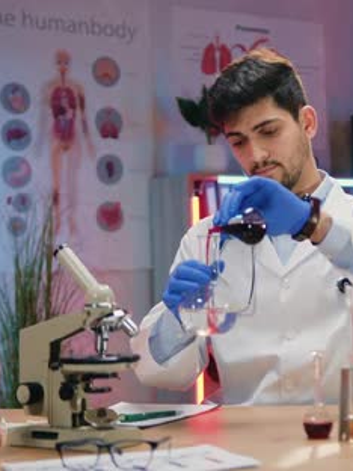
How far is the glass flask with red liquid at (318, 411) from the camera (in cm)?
183.3
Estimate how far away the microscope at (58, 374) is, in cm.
190.3
